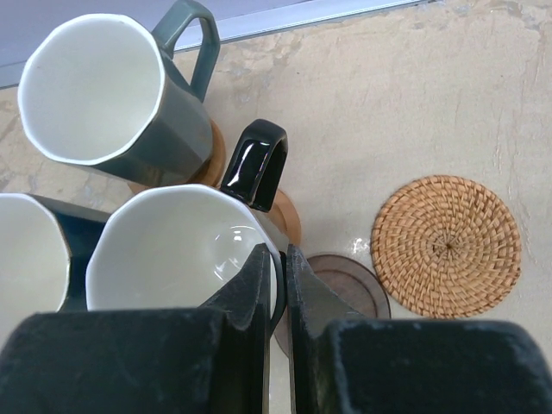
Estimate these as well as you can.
> Is it more than 20 cm from the camera to the spot at pixel column 319, row 285? Answer yes or no.
no
> What's the camera's distance to the spot at pixel column 369, row 225?
26.5 cm
> Does the spot at pixel column 221, row 340 or the spot at pixel column 324, row 74 sit farther from the camera?
the spot at pixel column 324, row 74
> Estimate the distance between the camera and the spot at pixel column 332, row 40.
28.6 cm
> Please report the distance between the lens and the spot at pixel column 429, row 53.
27.4 cm
> Checking: how far is the spot at pixel column 369, row 225 from the spot at pixel column 429, row 53?
14.9 cm
> Find the distance between the spot at pixel column 486, row 294 and the camera.
24.5 cm
